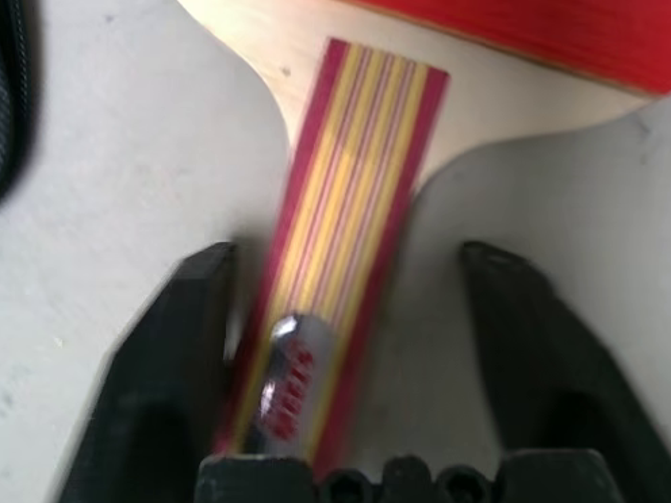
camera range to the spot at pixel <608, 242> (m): 0.12
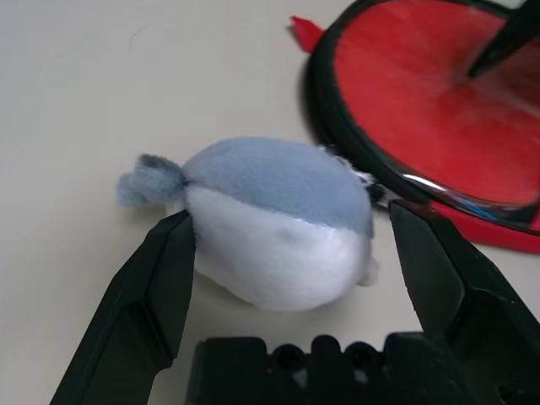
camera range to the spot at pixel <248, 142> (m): 0.12
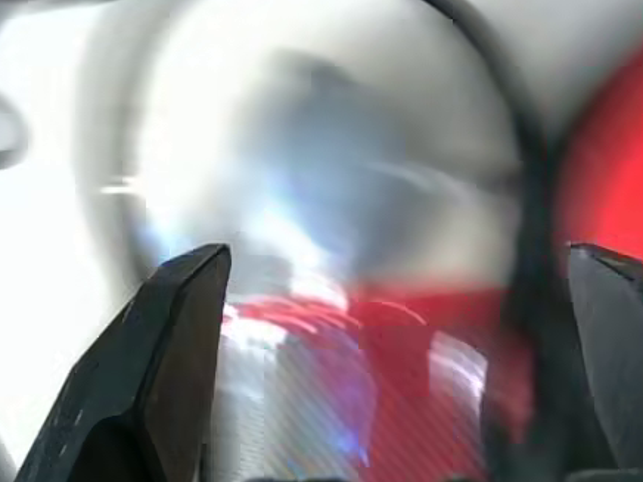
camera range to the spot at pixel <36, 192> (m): 0.44
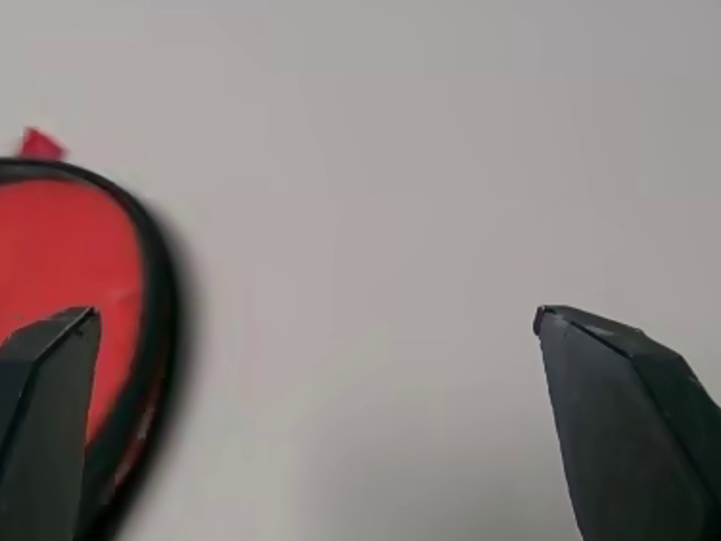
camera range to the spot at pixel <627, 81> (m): 0.32
